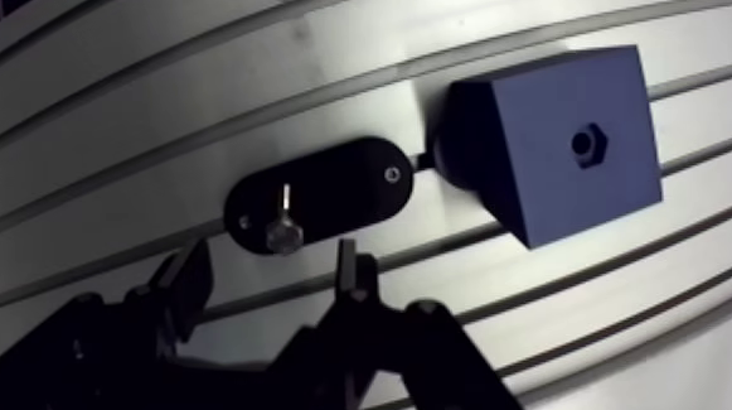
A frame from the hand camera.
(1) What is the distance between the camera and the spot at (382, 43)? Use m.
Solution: roughly 0.243m
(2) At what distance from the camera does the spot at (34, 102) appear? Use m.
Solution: roughly 0.239m
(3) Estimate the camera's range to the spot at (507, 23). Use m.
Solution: roughly 0.243m
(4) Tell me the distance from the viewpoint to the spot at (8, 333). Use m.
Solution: roughly 0.275m
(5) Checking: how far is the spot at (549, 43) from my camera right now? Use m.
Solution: roughly 0.247m
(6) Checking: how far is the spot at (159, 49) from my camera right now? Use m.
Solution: roughly 0.237m
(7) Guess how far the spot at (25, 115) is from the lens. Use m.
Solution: roughly 0.240m
